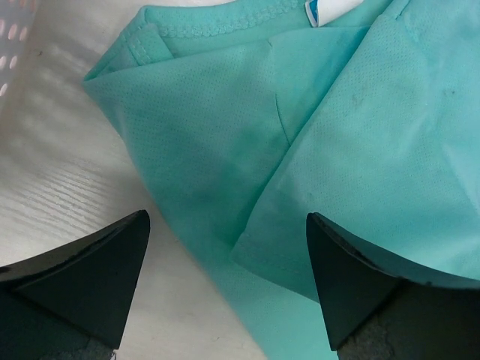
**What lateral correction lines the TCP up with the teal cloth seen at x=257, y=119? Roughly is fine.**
Looks like 14 millimeters right.

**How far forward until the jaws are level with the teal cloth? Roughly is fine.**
The teal cloth is 40 millimeters ahead.

